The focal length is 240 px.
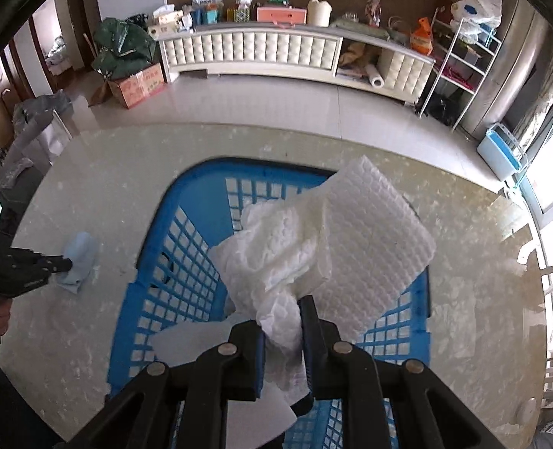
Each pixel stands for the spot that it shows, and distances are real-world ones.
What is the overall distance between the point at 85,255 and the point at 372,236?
32.1cm

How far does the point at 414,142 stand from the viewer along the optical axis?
40.79 inches

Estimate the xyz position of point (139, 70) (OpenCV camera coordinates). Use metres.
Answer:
(-0.820, -0.939, 1.004)

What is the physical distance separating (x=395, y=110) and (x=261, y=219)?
146.1 cm

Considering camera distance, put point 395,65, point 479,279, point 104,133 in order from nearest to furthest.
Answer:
point 479,279 → point 104,133 → point 395,65

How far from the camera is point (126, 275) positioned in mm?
222

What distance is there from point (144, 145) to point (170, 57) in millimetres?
1306

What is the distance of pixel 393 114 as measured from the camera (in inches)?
45.51

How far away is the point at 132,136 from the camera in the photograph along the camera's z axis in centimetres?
34.8

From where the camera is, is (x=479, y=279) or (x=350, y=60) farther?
(x=350, y=60)

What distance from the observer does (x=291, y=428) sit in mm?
153

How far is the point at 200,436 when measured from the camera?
0.116 feet

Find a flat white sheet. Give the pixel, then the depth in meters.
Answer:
(197,335), 0.117 meters

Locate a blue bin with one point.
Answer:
[501, 155]

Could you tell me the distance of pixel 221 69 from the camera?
1.20 m

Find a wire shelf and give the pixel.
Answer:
[460,62]

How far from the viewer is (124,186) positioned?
0.942 ft

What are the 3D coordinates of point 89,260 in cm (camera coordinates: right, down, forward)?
(-23.9, 3.9, 22.7)

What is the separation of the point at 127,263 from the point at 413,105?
166.6 centimetres

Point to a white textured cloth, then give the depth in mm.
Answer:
(343,243), 123 mm

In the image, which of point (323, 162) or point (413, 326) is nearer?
point (413, 326)

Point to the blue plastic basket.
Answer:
(174, 258)

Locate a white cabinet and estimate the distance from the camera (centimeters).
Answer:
[282, 55], 110.3 centimeters
